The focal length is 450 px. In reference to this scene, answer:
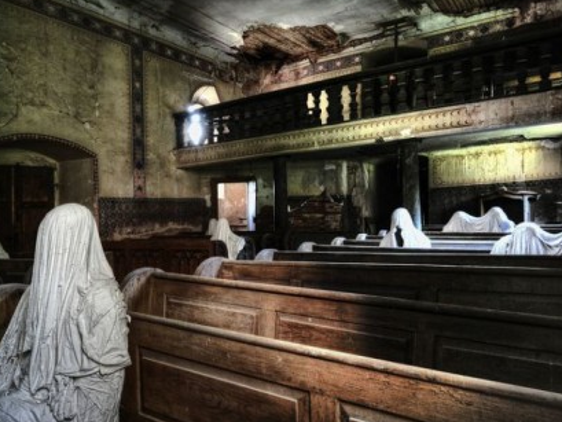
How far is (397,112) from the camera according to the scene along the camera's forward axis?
8707 mm

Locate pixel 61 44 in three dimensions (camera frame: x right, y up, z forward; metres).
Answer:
(-4.55, 3.42, 9.10)

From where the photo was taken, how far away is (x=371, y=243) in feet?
27.6

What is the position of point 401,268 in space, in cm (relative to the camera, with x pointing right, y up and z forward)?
(105, -51, 410)

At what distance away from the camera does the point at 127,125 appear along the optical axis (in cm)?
1043

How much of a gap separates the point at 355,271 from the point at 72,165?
802 centimetres

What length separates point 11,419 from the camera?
2047mm

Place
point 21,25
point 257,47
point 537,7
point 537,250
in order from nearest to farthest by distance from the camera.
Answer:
point 537,250 → point 21,25 → point 537,7 → point 257,47

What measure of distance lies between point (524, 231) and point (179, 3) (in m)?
8.59

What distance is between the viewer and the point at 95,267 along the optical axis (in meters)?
2.31

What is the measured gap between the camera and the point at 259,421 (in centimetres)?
215

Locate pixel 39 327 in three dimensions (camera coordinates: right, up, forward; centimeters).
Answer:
(-121, -58, 215)

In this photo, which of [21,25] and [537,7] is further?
[537,7]

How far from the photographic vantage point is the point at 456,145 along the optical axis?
1006 centimetres

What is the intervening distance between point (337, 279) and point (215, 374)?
2.20 meters

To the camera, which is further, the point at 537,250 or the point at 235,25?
the point at 235,25

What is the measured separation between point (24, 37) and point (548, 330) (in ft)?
31.4

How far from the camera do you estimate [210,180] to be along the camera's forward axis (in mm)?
12416

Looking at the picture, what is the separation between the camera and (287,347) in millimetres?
2044

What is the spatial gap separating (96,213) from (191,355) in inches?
316

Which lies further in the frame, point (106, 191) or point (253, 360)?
point (106, 191)

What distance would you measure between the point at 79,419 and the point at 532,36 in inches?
317

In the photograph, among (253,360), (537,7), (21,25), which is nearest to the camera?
(253,360)
